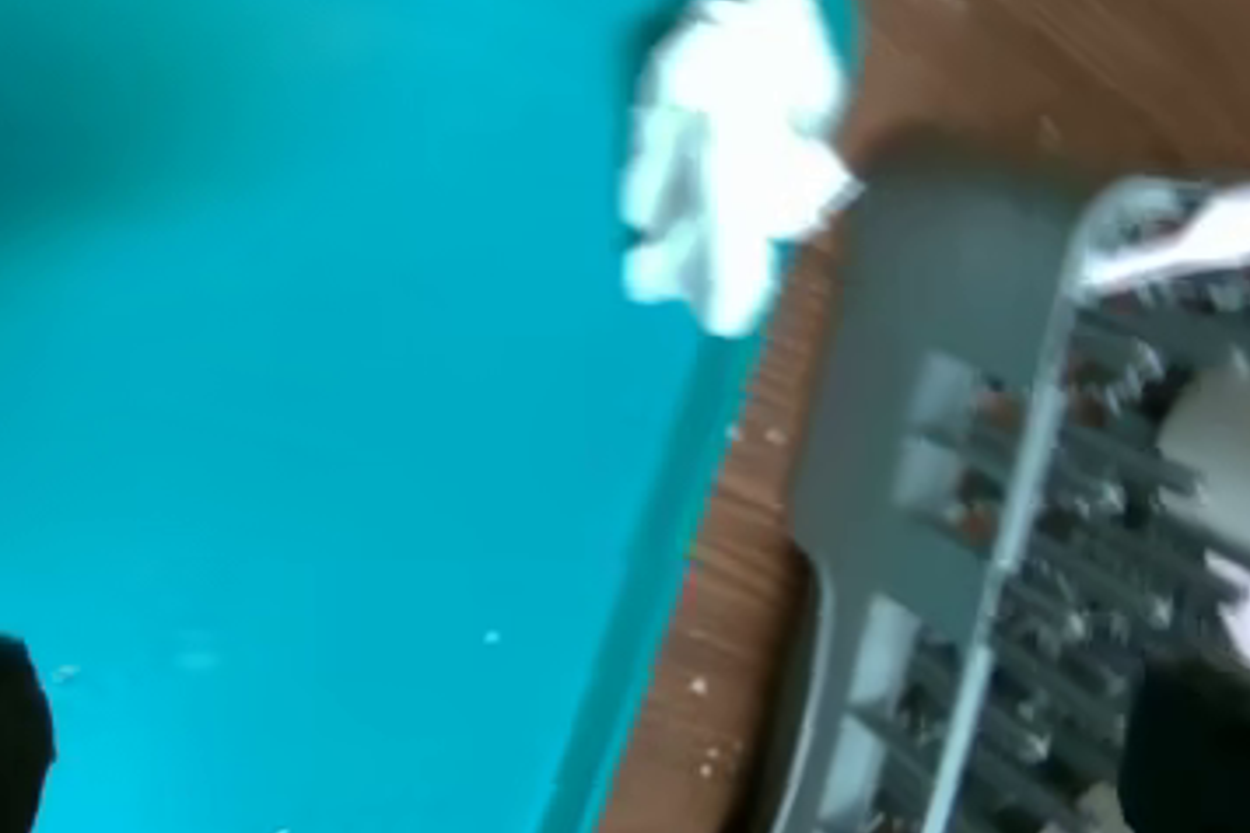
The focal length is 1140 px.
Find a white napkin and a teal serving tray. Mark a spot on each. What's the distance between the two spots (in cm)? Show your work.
White napkin: at (737, 176), depth ≈ 37.6 cm
Teal serving tray: at (215, 404), depth ≈ 34.9 cm
Difference across the image ≈ 17.9 cm
Depth difference = 37.6 - 34.9 = 2.7 cm
Distance = √(difference across the image² + depth difference²) = √(17.9² + 2.7²) = 18.1 cm
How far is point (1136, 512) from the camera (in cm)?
52.1
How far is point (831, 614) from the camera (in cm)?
45.0
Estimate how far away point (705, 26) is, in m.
0.37
